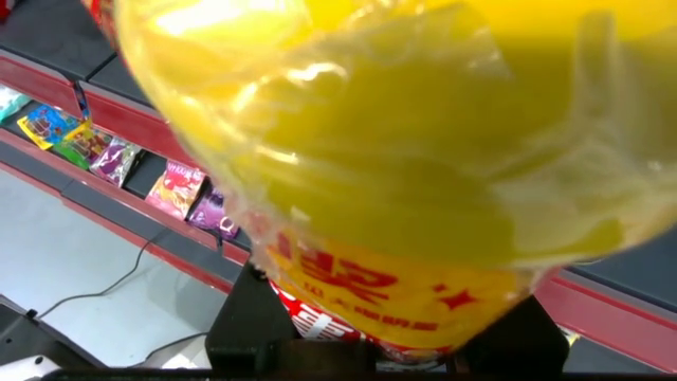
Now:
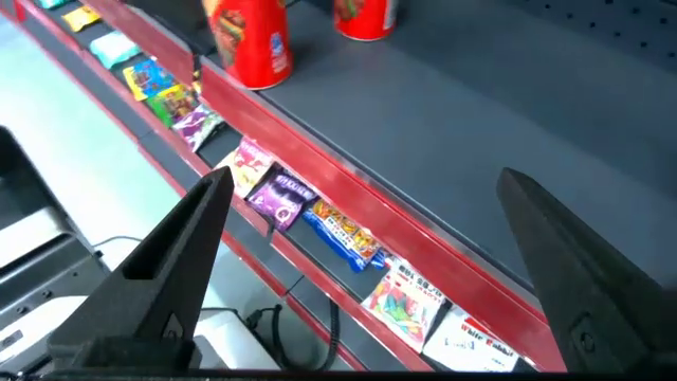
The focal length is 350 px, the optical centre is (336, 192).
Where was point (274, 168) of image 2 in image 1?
[208, 181]
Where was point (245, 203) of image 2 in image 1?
[187, 224]
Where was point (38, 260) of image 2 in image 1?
out of view
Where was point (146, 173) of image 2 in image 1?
[80, 225]
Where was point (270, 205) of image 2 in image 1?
[213, 219]
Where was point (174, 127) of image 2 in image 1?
[91, 168]
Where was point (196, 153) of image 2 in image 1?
[123, 188]
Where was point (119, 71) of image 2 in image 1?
[12, 124]
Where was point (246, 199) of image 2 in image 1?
[187, 219]
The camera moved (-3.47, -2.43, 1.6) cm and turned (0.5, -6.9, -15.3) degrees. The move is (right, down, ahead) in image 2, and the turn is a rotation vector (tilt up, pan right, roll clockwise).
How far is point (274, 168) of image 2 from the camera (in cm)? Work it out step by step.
In image 1: (208, 181)
Lens distortion: small
With the camera's turn undone = (208, 181) rotated by (-0.5, 6.9, 15.3) degrees = (260, 158)
Disparity in x = 260 - 274 = -14 px
Pixels from centre = 260 - 336 = -76 px
Depth = (focal length * move right - pixels from centre * move ahead) / disparity = (350 * (-3.47) - (-76) * 1.6) / (-14) = (-1214.5 - (-121.6)) / (-14) = -1092.9 / (-14) = 78.1 cm
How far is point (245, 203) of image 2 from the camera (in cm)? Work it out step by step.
In image 1: (187, 224)
Lens distortion: small
With the camera's turn undone = (187, 224) rotated by (-0.5, 6.9, 15.3) degrees = (231, 192)
Disparity in x = 231 - 245 = -14 px
Pixels from centre = 231 - 336 = -105 px
Depth = (focal length * move right - pixels from centre * move ahead) / disparity = (350 * (-3.47) - (-105) * 1.6) / (-14) = (-1214.5 - (-168)) / (-14) = -1046.5 / (-14) = 74.8 cm
